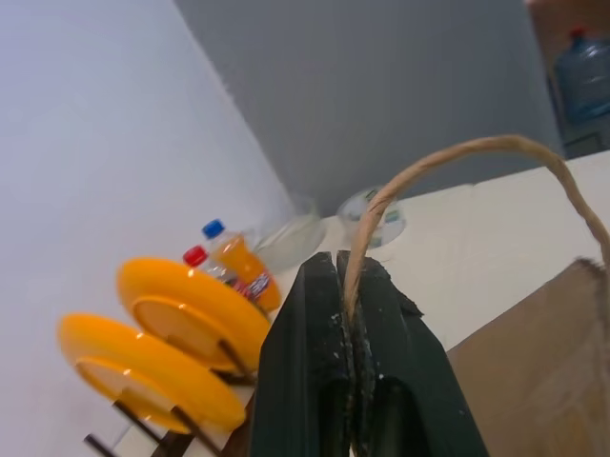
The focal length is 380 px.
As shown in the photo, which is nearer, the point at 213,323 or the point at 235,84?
the point at 213,323

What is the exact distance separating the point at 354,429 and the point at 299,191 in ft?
2.526

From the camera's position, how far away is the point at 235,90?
75.6cm

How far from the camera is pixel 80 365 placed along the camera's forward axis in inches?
12.74

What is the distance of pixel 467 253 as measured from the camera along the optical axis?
437 millimetres

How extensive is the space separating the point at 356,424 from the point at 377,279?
26mm

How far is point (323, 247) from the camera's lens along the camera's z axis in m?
0.631

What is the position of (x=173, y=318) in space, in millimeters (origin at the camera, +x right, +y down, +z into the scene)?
(-125, 85, 361)

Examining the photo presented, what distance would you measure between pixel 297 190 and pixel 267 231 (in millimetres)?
149

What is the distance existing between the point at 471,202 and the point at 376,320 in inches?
20.08

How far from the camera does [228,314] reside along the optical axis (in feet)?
1.106

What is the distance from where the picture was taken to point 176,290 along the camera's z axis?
1.092 ft

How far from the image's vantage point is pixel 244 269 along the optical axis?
1.646 ft

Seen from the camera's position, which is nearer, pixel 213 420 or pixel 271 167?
pixel 213 420

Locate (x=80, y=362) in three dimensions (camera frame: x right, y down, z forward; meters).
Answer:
(-0.188, 0.111, 0.312)

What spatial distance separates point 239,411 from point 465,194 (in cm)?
42.1

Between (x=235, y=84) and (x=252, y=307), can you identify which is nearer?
(x=252, y=307)

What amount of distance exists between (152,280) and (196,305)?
1.84 inches

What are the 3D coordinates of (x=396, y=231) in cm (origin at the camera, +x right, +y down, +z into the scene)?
(13.3, 0.2, 54.2)

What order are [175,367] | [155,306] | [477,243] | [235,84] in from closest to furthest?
[175,367] < [155,306] < [477,243] < [235,84]

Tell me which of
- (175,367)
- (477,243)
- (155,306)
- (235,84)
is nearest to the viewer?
(175,367)

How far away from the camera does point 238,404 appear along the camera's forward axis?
0.322 m

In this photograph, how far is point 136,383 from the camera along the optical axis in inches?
11.83
